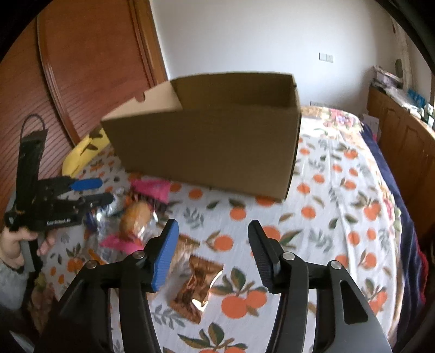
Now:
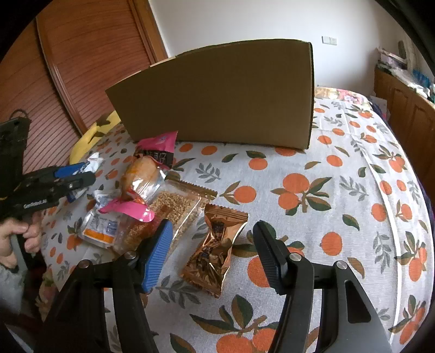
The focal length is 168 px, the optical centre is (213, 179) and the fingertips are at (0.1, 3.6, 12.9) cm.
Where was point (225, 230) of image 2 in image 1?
[205, 277]
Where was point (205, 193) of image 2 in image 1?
[190, 242]
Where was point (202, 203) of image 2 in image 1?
[187, 250]
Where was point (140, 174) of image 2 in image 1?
[139, 220]
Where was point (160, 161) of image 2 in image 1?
[154, 206]
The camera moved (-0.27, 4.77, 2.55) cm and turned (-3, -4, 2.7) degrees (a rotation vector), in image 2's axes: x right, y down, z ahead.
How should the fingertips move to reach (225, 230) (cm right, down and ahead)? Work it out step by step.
Same point in image 1: (205, 277)
Lens distortion: too large to triangulate
Depth ~ 9.9 cm
Right of the camera = (x - centre x) * depth / focal length = (225 - 213) * 9.9 / 168 = 0.7 cm
Down from the camera = (y - centre y) * depth / focal length = (230 - 179) * 9.9 / 168 = 3.0 cm
Offset = (right, down, depth) - fingertips = (0.7, 3.0, 9.9) - (0.1, 3.6, 12.9) = (0.6, -0.6, -3.0) cm
Would closing now pinch that exact spot? maybe
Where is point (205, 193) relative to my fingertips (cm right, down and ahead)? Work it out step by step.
Same point in image 1: (190, 242)
Lens distortion: too large to triangulate
Depth ~ 14.9 cm
Right of the camera = (x - centre x) * depth / focal length = (205 - 213) * 14.9 / 168 = -0.7 cm
Down from the camera = (y - centre y) * depth / focal length = (193 - 179) * 14.9 / 168 = 1.2 cm
Offset = (right, down, depth) - fingertips = (-0.7, 1.2, 14.9) - (0.1, 3.6, 12.9) = (-0.8, -2.4, 2.0) cm
Would closing now pinch that exact spot? no
